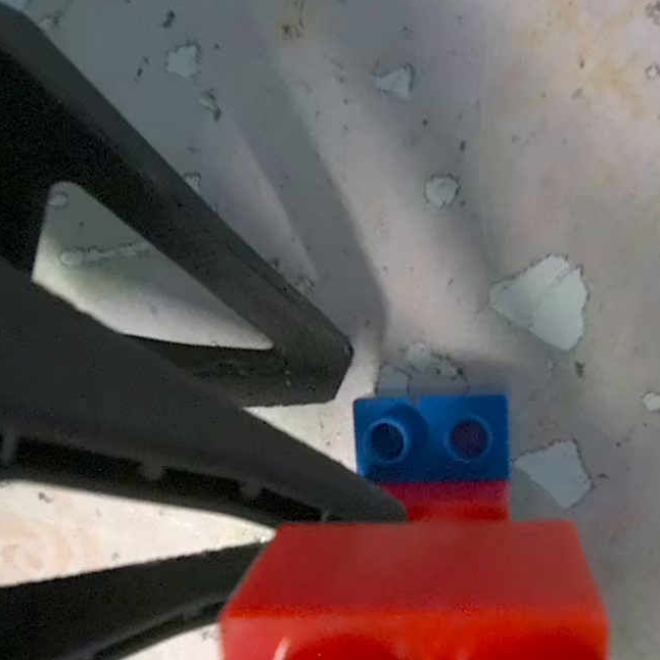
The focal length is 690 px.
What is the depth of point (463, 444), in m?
0.139
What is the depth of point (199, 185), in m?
0.158
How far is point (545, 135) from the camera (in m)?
0.147
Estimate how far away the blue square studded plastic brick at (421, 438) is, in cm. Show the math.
Actual size ~ 3.0 cm
Opposite edges: (355, 440), (507, 436)
Size in the image = sqrt((507 - 355)**2 + (440 - 436)**2) = 152 px
Distance = focal length * actual size / size in the image = 690 * 3.0 / 152 = 13.6 cm
